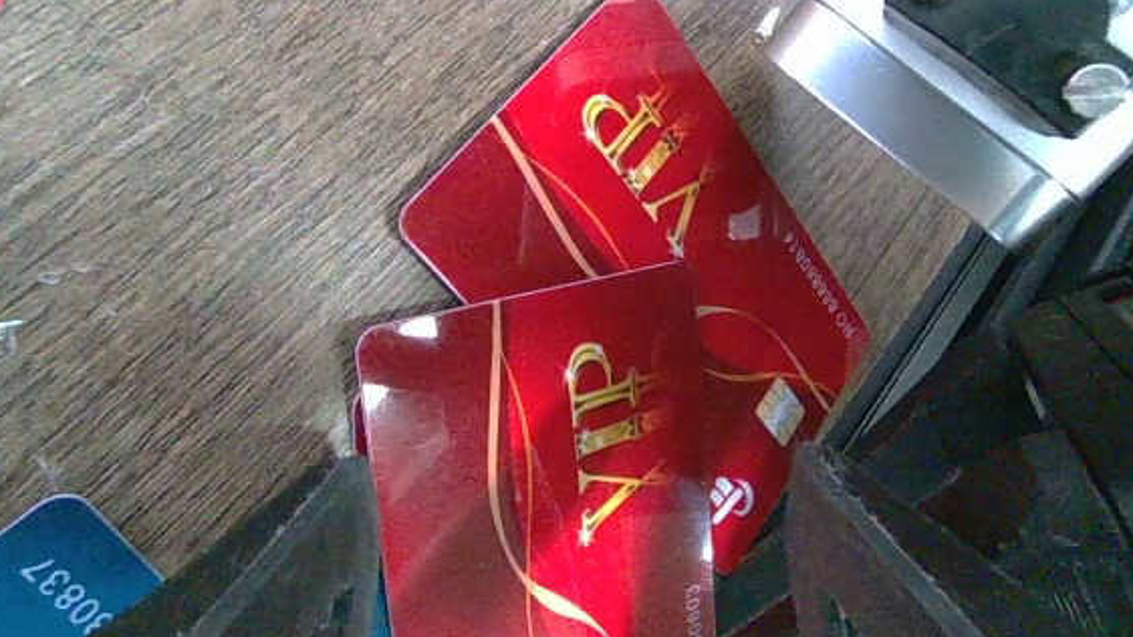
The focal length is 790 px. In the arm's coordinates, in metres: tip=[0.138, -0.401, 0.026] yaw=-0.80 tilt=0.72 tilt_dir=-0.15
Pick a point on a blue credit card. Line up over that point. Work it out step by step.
Blue credit card: pixel (57, 575)
Spot straight below the gripper: (512, 464)
Gap right in the picture ≈ -0.054 m
Gap up in the picture ≈ -0.002 m
Picture right, in the arm's axes = (cos(yaw), sin(yaw)) = (cos(-0.80), sin(-0.80)) = (0.697, -0.717)
Picture up, in the arm's axes = (-sin(yaw), cos(yaw)) = (0.717, 0.697)
Move = gap right · picture right + gap up · picture up = -0.054 · (0.697, -0.717) + (-0.002) · (0.717, 0.697) = (-0.039, 0.037) m
Goal = tip + move = (0.138, -0.401) + (-0.039, 0.037) = (0.099, -0.364) m
Length of the move = √((-0.039)² + 0.037²) = 0.054 m
Lined up before moving (within 0.02 m)? 0.054 ≥ 0.02, so no
